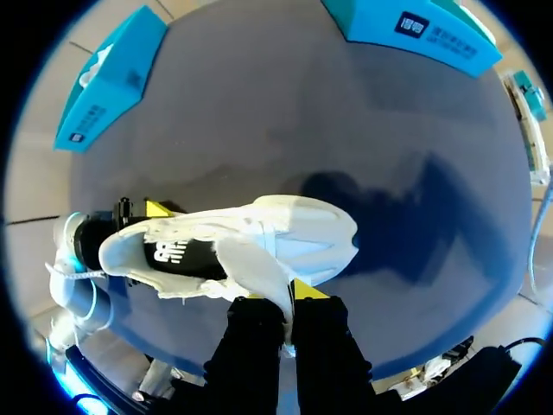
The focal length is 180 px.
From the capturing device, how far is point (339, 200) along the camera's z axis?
210 mm

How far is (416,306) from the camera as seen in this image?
0.21 m

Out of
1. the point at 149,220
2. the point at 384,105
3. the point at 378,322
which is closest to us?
the point at 149,220

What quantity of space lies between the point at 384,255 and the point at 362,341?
0.15m

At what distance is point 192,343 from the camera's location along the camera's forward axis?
0.827 ft

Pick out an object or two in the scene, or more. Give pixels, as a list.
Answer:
- shoe tongue [255,268]

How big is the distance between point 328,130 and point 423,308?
12.31 inches

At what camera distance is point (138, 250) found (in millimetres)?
178

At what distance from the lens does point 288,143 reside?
8.29 inches

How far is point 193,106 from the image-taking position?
21.7cm

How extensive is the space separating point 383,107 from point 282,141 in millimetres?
150

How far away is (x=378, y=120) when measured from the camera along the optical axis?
0.20 meters

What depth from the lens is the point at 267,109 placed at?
0.21 m

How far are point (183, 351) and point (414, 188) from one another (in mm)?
522

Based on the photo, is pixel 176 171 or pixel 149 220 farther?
pixel 176 171

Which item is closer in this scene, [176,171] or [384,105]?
[384,105]

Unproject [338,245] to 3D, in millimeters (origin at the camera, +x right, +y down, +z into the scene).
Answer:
(43, 29, 152)

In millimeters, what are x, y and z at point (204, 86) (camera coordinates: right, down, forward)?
(-133, -200, 213)
